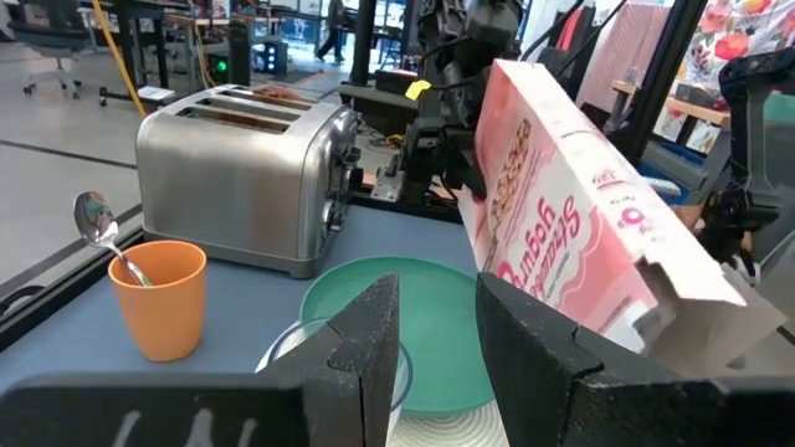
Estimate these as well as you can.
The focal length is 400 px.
**In the camera's view, which way, left or right, should the orange cup be pushed to move it toward the gripper?**
Right

**If a perception system reported the orange cup's side relative to the gripper in the camera view without error, which side would it report, right or left?**
Left

